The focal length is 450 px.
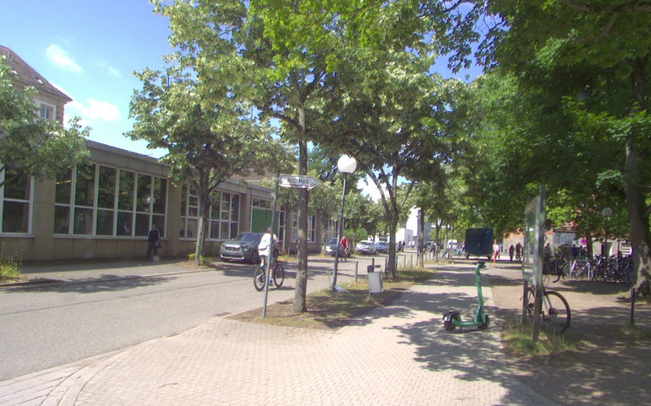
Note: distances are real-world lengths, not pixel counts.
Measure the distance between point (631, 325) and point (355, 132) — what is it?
6722 mm

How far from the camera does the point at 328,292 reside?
12695mm

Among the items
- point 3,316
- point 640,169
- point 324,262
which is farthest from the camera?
point 324,262

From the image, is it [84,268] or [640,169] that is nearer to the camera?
[640,169]

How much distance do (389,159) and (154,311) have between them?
1346 cm

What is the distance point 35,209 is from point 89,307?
9.66 metres

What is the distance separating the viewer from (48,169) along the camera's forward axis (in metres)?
13.4

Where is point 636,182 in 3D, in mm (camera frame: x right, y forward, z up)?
(8804, 13515, 540)

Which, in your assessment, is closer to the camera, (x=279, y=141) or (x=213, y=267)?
(x=279, y=141)

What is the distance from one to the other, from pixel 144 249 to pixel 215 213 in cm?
685

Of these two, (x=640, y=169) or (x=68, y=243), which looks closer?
(x=640, y=169)

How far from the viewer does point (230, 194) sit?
29.4 m

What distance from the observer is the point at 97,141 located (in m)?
17.9

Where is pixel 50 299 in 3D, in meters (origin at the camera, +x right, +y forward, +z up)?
(-6.01, 9.37, -2.02)

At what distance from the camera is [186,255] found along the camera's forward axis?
80.6 ft

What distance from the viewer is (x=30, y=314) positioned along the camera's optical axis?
7598 millimetres

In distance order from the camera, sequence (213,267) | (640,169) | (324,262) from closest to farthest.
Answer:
(640,169), (213,267), (324,262)

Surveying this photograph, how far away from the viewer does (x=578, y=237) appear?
47.8 m

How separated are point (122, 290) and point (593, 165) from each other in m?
13.4

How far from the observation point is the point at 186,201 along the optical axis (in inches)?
972

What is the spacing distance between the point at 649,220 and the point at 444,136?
21.7ft

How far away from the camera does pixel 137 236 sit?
2114 cm

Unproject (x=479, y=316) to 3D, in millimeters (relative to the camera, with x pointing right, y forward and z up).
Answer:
(3192, 9502, -2294)
